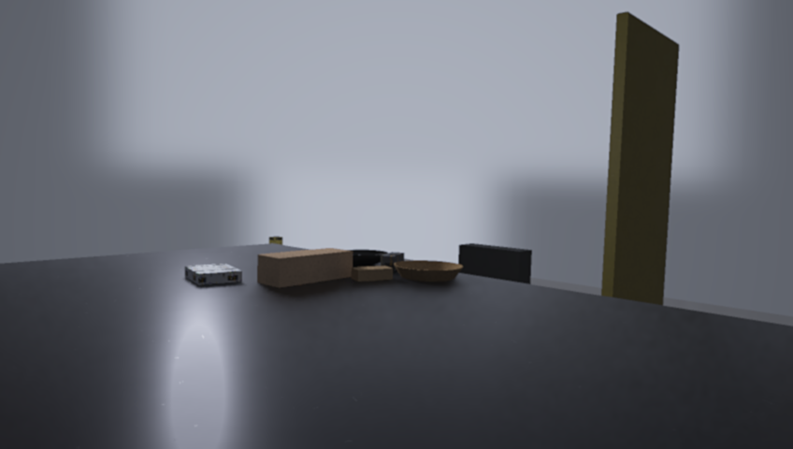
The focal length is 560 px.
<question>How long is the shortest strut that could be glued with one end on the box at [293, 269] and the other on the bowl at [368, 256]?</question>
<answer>86 mm</answer>
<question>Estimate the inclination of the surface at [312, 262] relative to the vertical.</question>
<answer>0 deg</answer>
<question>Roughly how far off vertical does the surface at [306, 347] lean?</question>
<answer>90 deg</answer>
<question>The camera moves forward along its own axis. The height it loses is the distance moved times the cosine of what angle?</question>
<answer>86 deg</answer>
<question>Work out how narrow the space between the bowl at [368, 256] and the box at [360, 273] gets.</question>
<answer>110 mm</answer>
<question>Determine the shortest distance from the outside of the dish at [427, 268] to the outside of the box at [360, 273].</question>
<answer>14 mm</answer>
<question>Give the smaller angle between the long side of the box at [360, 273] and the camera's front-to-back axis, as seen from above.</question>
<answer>62 deg</answer>
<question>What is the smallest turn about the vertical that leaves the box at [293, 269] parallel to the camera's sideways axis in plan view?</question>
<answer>49 deg</answer>
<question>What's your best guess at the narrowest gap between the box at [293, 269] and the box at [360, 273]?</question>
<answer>14 mm</answer>
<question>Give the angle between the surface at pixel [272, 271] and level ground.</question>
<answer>90 deg</answer>
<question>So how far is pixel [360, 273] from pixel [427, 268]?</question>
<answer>175 mm</answer>
